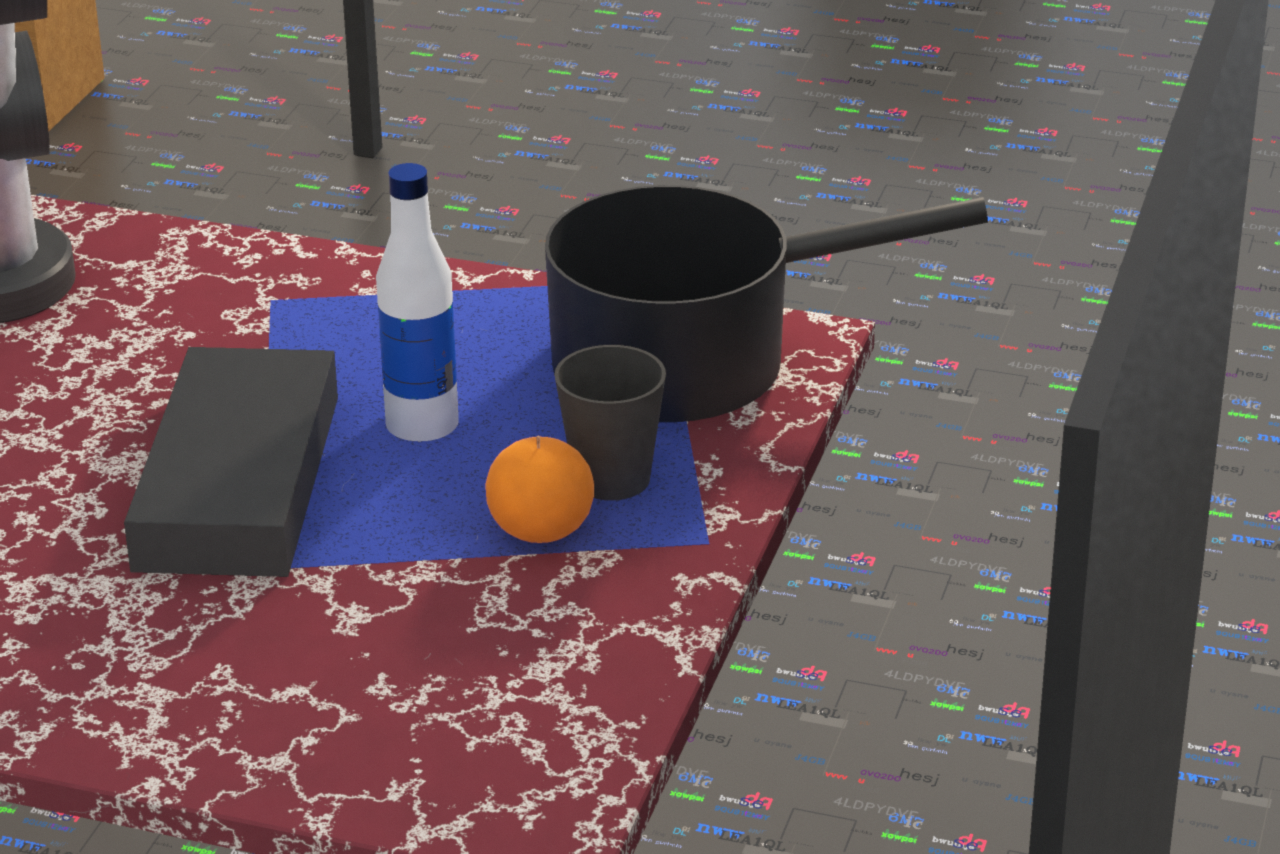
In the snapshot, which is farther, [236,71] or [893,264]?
[236,71]

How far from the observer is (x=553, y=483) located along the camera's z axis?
87.85 inches

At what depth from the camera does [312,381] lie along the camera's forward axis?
238.9cm

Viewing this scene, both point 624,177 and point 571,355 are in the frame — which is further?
point 624,177

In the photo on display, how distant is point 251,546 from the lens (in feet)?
7.310

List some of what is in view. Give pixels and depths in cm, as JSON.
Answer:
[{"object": "box", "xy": [233, 463], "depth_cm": 228.8}, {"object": "bottle", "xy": [416, 317], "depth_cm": 233.7}]

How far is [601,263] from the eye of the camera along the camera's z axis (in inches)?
99.97

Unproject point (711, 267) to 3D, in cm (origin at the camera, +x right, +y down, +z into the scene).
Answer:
(6.2, -13.8, 255.1)

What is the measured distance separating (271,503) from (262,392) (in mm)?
161

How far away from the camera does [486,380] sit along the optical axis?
8.129 feet

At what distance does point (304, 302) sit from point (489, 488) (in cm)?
41.1

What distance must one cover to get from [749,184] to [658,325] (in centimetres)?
198.2

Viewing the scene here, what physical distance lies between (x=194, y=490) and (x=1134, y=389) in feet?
2.639

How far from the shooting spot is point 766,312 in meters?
2.411

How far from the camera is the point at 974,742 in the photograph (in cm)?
323.4

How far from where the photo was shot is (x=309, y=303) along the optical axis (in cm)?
258.8

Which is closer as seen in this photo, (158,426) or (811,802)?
(158,426)

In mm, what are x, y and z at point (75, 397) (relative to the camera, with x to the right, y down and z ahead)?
(-471, -25, 2462)
